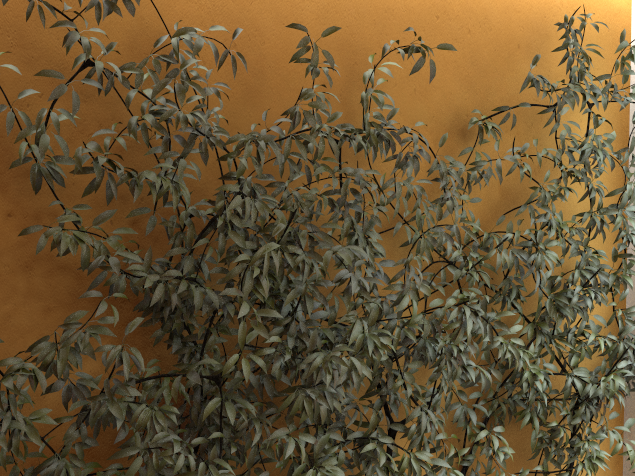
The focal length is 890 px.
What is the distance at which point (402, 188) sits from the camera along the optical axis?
349cm

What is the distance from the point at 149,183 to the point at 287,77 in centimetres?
78

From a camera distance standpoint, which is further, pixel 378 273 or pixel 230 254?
pixel 378 273

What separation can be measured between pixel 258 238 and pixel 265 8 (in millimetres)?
876

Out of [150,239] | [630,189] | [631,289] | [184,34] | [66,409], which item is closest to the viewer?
[66,409]

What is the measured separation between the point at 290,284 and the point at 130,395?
2.29 feet

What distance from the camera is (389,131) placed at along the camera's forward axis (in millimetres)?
3180

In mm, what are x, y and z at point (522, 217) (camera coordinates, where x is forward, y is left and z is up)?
(3751, -879, 88)

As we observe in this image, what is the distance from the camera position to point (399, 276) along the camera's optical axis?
2.99m

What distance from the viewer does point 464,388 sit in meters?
3.27

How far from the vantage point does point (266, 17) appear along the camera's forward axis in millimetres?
3242

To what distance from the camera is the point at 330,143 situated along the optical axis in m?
3.00

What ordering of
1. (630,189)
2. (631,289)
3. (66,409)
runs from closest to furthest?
1. (66,409)
2. (630,189)
3. (631,289)

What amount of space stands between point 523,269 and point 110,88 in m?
1.71

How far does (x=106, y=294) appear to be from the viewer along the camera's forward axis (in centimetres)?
300

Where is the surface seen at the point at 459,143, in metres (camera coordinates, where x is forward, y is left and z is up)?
(3.61, -0.58, 0.39)

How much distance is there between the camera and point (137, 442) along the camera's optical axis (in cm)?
277

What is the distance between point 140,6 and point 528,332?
190 cm

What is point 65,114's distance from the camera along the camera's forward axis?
275 cm

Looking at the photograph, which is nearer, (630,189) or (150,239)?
(150,239)

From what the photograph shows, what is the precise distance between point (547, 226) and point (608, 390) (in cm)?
75

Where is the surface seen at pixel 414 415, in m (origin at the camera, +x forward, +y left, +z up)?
(3.07, -0.34, -0.62)
